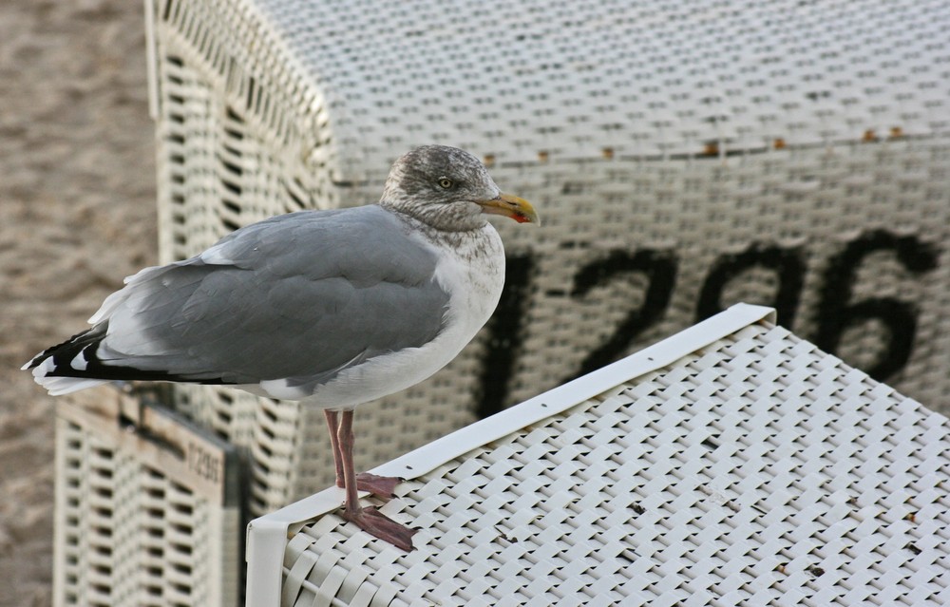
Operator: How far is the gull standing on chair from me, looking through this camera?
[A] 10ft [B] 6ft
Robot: [B]
